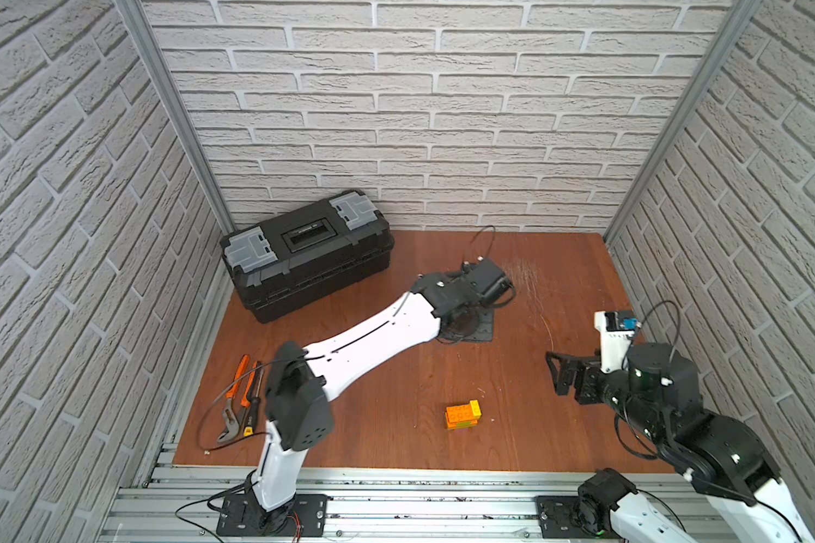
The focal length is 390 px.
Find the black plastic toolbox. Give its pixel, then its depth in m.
(340, 244), 0.980 m
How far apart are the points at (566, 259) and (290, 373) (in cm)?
94.2
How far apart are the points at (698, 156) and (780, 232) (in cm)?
28.4
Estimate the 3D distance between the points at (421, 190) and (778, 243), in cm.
78.0
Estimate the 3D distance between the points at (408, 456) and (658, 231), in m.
0.857
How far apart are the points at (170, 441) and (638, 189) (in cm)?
132.5
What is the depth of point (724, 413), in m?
0.825
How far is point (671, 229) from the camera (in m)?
0.991
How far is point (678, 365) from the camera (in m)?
0.459
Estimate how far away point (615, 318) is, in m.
0.566
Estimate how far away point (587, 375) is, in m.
0.579
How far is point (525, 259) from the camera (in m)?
1.179
